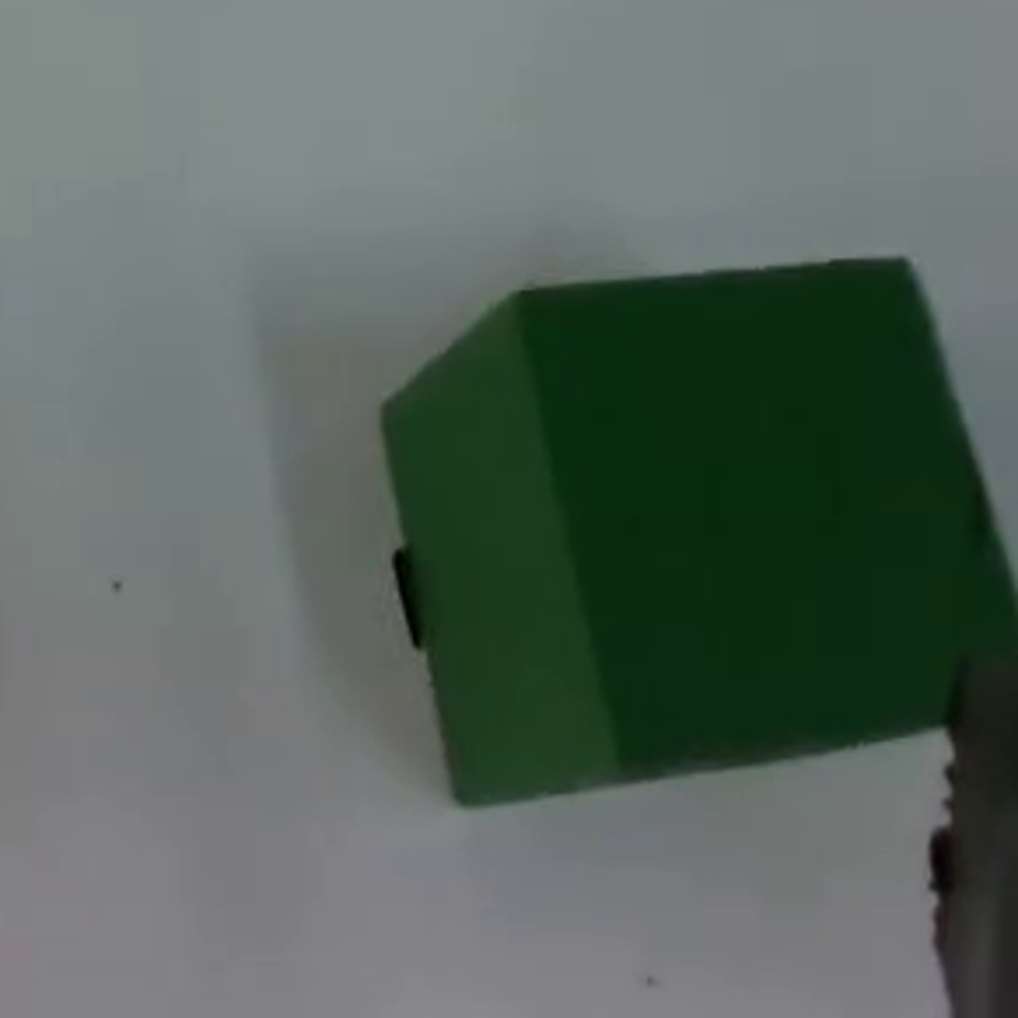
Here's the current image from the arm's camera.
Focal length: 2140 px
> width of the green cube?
2.8 inches
